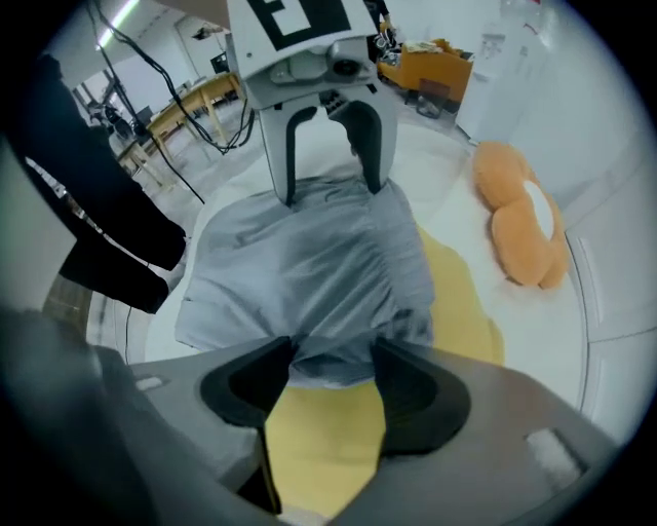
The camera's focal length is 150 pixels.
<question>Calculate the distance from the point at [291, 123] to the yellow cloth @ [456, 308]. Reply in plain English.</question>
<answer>The actual distance between the point at [291, 123] and the yellow cloth @ [456, 308] is close to 218 mm.</answer>
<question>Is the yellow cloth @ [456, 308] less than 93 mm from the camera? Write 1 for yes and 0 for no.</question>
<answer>0</answer>
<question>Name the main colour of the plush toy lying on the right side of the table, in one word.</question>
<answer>Orange</answer>
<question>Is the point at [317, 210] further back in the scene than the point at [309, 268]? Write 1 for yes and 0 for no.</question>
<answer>1</answer>
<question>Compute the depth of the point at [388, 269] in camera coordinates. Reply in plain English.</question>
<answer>The distance between the lens and the point at [388, 269] is 109 mm.</answer>
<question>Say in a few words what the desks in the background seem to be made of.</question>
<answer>Light-coloured wood</answer>
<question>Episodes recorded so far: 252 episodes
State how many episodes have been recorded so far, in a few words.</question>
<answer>252 episodes</answer>
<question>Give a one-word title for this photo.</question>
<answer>Robotics</answer>
